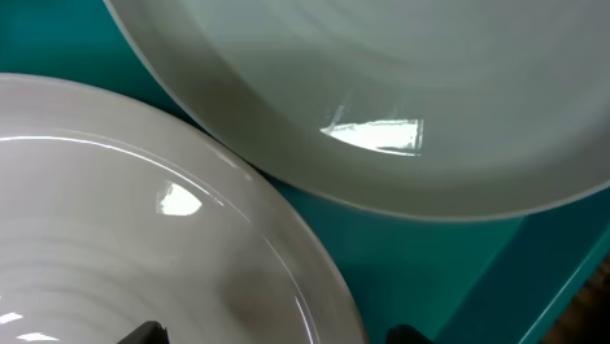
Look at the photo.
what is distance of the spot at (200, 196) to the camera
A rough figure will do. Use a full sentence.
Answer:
The photo places the spot at (200, 196) at a depth of 11 cm.
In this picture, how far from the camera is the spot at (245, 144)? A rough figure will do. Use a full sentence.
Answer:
By my estimate, the spot at (245, 144) is 10 cm from the camera.
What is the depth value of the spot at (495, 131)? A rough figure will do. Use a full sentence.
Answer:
The spot at (495, 131) sits 12 cm from the camera.
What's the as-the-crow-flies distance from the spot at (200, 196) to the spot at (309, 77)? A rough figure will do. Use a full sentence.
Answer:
The 3D distance between the spot at (200, 196) and the spot at (309, 77) comes to 4 cm.
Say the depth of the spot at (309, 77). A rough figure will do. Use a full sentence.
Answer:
The camera is separated from the spot at (309, 77) by 12 cm.
